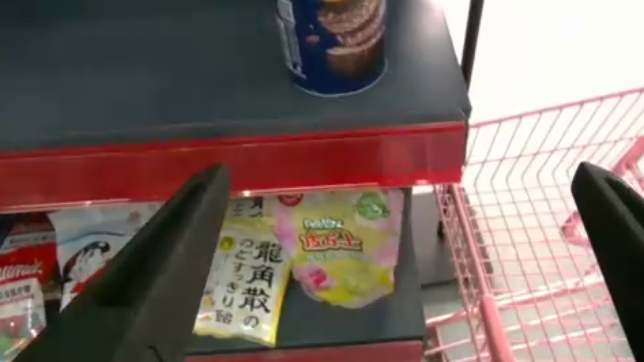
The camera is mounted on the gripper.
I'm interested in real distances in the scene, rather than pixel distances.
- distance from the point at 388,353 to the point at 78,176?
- 469 mm
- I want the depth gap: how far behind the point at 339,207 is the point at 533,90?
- 1242 mm
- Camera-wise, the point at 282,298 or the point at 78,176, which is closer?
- the point at 78,176
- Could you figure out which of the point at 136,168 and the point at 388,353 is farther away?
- the point at 388,353
